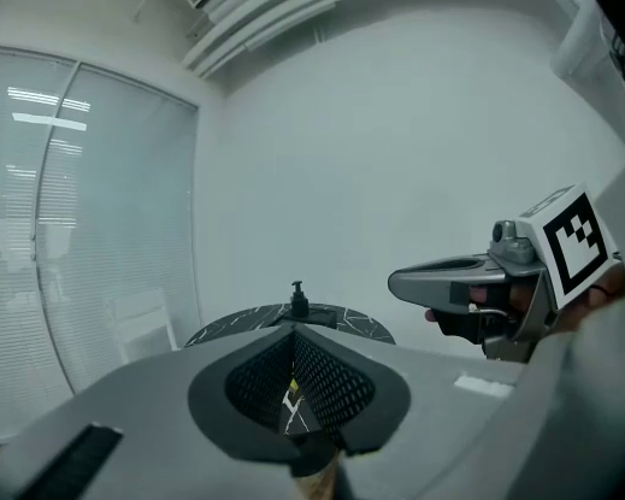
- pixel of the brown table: no brown table visible
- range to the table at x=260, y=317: 0.89 m
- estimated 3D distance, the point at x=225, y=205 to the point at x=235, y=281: 0.67 m
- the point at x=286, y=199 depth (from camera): 1.18 m
